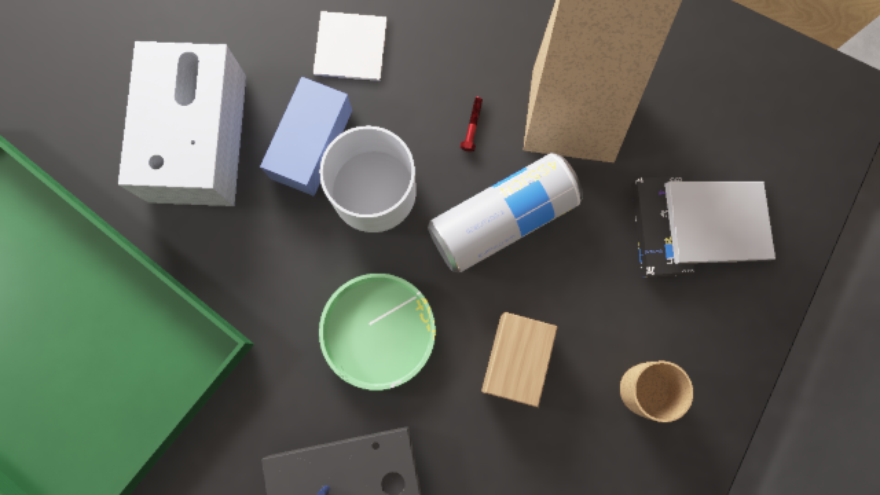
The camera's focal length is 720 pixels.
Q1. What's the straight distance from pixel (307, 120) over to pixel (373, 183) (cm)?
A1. 8 cm

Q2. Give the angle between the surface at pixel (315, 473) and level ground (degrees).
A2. 0 deg

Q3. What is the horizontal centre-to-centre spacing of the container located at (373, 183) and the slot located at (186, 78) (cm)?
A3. 18 cm

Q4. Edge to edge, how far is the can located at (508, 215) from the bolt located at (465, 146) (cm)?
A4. 5 cm

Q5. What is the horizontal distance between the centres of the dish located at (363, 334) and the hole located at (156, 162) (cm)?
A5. 23 cm

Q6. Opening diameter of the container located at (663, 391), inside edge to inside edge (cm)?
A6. 5 cm

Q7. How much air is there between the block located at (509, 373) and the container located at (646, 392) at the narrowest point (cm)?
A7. 7 cm

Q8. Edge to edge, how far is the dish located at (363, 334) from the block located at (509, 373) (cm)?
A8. 5 cm

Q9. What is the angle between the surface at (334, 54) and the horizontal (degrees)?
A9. 0 deg

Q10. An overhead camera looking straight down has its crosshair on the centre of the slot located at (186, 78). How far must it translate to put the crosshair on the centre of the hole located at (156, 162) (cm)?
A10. 8 cm

